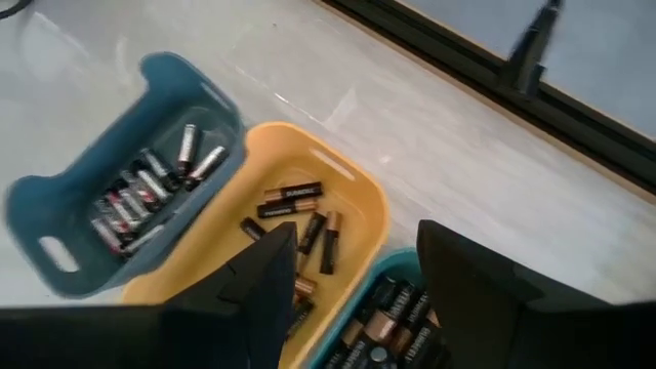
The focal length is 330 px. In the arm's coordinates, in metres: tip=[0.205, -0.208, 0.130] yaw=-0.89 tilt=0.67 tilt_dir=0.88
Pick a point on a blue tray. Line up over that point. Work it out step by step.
Blue tray: at (48, 200)
Going straight down, the gripper lands at: (366, 257)
Offset right in the picture ≈ -0.223 m
Offset up in the picture ≈ 0.041 m
Picture right, in the arm's axes = (cos(yaw), sin(yaw)) = (cos(-0.89), sin(-0.89)) = (0.629, -0.777)
Picture up, in the arm's axes = (-sin(yaw), cos(yaw)) = (0.777, 0.629)
Move = offset right × picture right + offset up × picture up = -0.223 × (0.629, -0.777) + 0.041 × (0.777, 0.629) = (-0.108, 0.199) m
Goal = tip + move = (0.205, -0.208) + (-0.108, 0.199) = (0.097, -0.009) m
Length of the move = √((-0.108)² + 0.199²) = 0.226 m
Lined up already (within 0.02 m)? 0.226 ≥ 0.02, so no
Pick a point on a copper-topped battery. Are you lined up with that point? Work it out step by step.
Copper-topped battery: at (309, 190)
Going straight down, the gripper lands at: (366, 257)
Offset right in the picture ≈ -0.041 m
Offset up in the picture ≈ 0.050 m
Picture right, in the arm's axes = (cos(yaw), sin(yaw)) = (cos(-0.89), sin(-0.89)) = (0.629, -0.777)
Picture up, in the arm's axes = (-sin(yaw), cos(yaw)) = (0.777, 0.629)
Move = offset right × picture right + offset up × picture up = -0.041 × (0.629, -0.777) + 0.050 × (0.777, 0.629) = (0.013, 0.063) m
Goal = tip + move = (0.205, -0.208) + (0.013, 0.063) = (0.218, -0.145) m
Length of the move = √(0.013² + 0.063²) = 0.064 m
Lined up (within 0.02 m)? 0.064 ≥ 0.02, so no
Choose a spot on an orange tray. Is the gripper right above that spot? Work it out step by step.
Orange tray: at (290, 159)
Going straight down, the gripper lands at: (366, 257)
Offset right in the picture ≈ -0.053 m
Offset up in the picture ≈ 0.071 m
Picture right, in the arm's axes = (cos(yaw), sin(yaw)) = (cos(-0.89), sin(-0.89)) = (0.629, -0.777)
Picture up, in the arm's axes = (-sin(yaw), cos(yaw)) = (0.777, 0.629)
Move = offset right × picture right + offset up × picture up = -0.053 × (0.629, -0.777) + 0.071 × (0.777, 0.629) = (0.022, 0.086) m
Goal = tip + move = (0.205, -0.208) + (0.022, 0.086) = (0.227, -0.122) m
Length of the move = √(0.022² + 0.086²) = 0.089 m
Lined up (within 0.02 m)? 0.089 ≥ 0.02, so no
